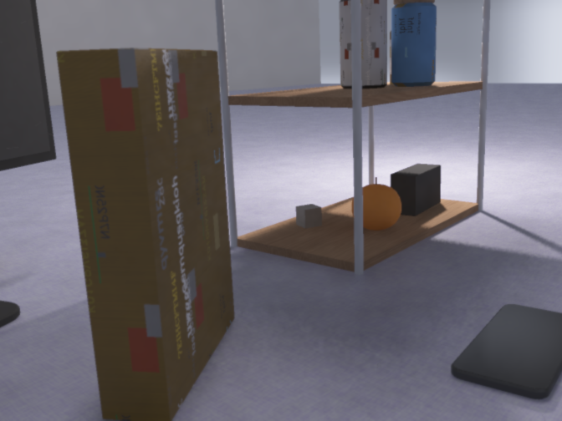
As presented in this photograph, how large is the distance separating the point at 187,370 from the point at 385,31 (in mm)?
560

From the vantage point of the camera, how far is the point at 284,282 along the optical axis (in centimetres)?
69.9

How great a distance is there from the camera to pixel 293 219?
3.049 ft

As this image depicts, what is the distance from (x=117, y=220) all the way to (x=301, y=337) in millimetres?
229

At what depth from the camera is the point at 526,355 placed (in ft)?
1.60

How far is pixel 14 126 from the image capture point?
2.334 feet

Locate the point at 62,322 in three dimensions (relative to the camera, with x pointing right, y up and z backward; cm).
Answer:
(-21.8, -11.2, -61.8)

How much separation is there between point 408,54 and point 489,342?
1.513ft

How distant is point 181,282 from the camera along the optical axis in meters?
0.46

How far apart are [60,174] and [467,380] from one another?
1.24 m

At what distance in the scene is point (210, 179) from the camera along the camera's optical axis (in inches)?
20.73

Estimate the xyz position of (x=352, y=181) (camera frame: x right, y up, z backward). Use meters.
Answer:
(0.146, 0.059, -1.251)

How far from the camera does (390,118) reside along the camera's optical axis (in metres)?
2.50

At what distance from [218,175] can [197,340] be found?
14.7cm

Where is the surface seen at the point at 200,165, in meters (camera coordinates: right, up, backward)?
(-0.065, 0.036, -0.500)

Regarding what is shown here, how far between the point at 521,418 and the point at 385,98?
40.7 cm

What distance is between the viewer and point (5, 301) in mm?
654

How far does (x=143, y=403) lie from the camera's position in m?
0.43
